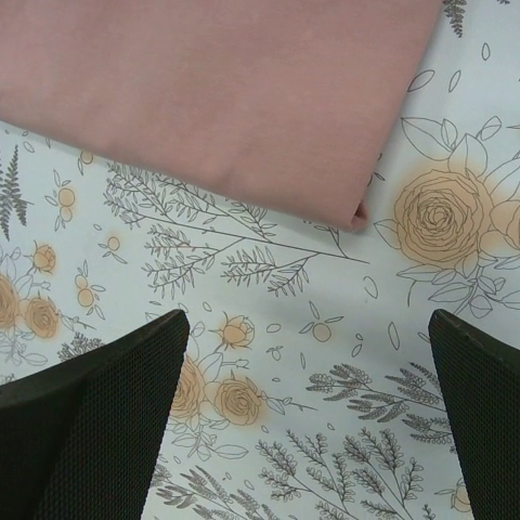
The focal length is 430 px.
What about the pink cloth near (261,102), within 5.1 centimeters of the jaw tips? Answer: no
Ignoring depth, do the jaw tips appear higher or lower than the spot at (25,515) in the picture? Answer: higher
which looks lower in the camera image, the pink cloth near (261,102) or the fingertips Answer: the fingertips
